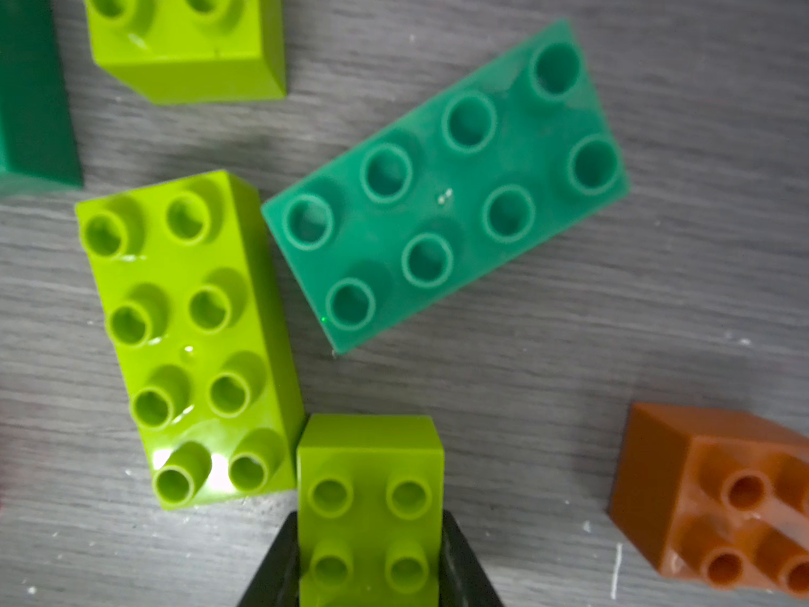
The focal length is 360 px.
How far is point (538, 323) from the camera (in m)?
0.090
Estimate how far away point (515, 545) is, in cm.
10.0
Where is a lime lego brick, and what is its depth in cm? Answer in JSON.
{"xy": [370, 467], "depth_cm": 7.6}
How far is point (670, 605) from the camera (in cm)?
10.1
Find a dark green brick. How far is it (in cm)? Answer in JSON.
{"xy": [445, 188], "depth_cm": 6.8}
